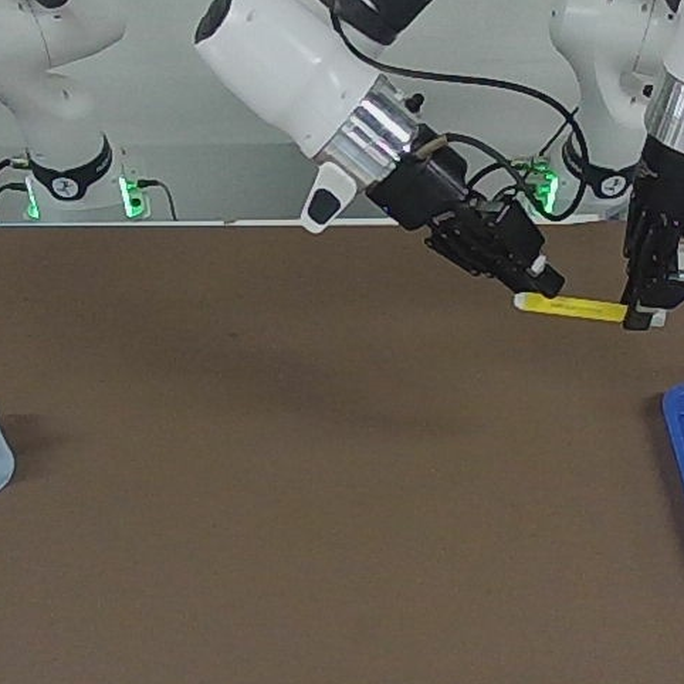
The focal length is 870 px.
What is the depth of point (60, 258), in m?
1.199
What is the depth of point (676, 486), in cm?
98.9
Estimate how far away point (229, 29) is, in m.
0.634
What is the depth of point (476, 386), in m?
1.084
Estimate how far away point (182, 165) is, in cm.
194.1
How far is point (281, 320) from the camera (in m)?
1.141
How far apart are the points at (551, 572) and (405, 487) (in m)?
0.185
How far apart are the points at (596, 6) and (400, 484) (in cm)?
67.3
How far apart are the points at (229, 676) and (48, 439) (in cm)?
36.3
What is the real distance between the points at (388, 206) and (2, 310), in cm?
65.4
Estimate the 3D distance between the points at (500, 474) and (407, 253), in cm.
36.4
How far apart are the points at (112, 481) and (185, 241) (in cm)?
38.7
